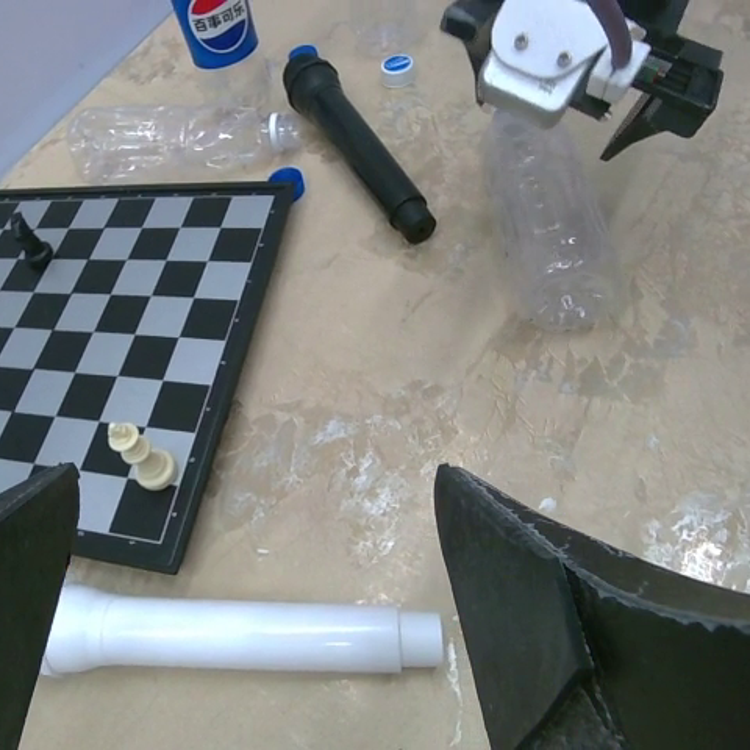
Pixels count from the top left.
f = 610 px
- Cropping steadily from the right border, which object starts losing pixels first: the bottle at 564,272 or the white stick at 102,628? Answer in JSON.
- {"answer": "the bottle"}
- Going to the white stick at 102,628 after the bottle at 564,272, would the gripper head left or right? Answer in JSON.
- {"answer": "left"}
